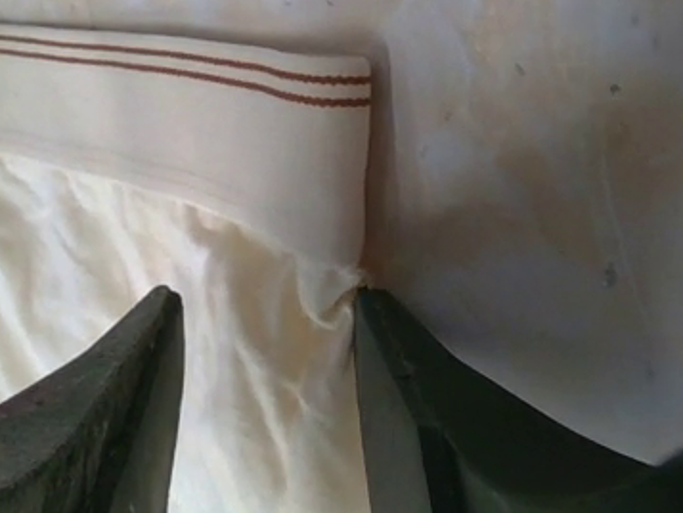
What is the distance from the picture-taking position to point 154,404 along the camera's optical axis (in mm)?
111

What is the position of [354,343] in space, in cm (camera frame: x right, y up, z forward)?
(0.2, -1.5, 15.0)

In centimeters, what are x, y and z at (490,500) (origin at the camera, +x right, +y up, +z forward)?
(1.0, -1.7, 6.1)

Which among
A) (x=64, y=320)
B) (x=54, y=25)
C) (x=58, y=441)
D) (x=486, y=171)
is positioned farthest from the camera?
(x=64, y=320)

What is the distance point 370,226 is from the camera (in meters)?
0.149

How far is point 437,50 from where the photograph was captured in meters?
0.129

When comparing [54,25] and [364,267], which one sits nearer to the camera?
[364,267]

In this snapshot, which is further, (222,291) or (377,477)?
(222,291)

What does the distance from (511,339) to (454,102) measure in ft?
0.129

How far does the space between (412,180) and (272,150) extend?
0.092 ft

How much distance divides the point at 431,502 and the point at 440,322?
6.8cm

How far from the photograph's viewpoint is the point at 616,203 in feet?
0.387

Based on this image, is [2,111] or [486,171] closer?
[486,171]

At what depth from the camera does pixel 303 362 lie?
0.534 ft

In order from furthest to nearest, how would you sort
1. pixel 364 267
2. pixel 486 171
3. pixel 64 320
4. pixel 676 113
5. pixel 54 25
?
pixel 64 320, pixel 54 25, pixel 364 267, pixel 486 171, pixel 676 113

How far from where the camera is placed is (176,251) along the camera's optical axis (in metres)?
0.180

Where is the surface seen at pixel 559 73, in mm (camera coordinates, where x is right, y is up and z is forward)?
(31, 26, 117)

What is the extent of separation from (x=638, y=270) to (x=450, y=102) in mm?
37

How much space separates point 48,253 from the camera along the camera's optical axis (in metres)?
0.217

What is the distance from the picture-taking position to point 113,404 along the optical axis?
9.5 cm

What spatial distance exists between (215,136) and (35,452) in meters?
0.095

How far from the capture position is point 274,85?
14.6cm

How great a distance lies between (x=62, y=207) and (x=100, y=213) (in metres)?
0.016
